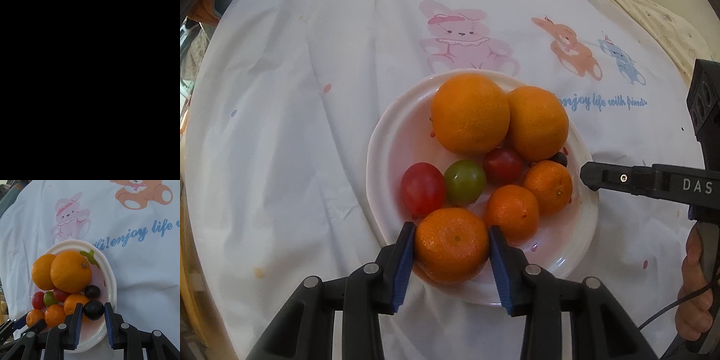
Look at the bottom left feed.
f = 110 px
Query: Which of these is closer to the viewer: the dark plum @ (94, 310) or the dark grape @ (92, 291)?
A. the dark plum
B. the dark grape
Result: A
Query: Set the gripper width for the dark plum @ (94, 310): how wide is it?
A. 46 millimetres
B. 86 millimetres
C. 25 millimetres
D. 160 millimetres
Result: C
Query: Calculate the distance from the dark grape @ (92, 291) to the dark plum @ (94, 310).
A. 36 millimetres
B. 18 millimetres
Result: A
